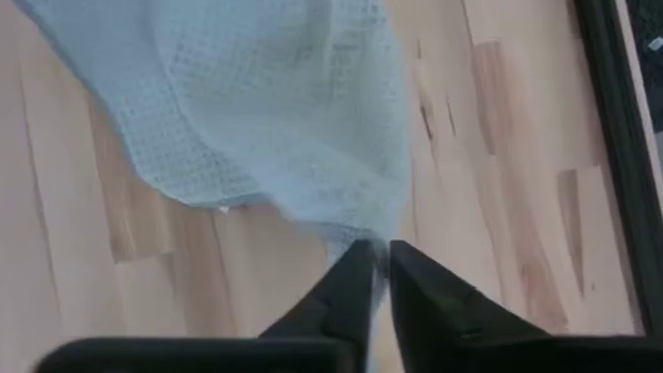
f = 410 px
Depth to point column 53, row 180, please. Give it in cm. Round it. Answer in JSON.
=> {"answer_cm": 30}
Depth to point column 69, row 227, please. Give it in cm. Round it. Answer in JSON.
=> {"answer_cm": 30}
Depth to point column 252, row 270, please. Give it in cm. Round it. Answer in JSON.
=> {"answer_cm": 31}
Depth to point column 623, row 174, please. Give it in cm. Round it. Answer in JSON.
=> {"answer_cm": 32}
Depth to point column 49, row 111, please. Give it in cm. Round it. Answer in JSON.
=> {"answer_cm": 31}
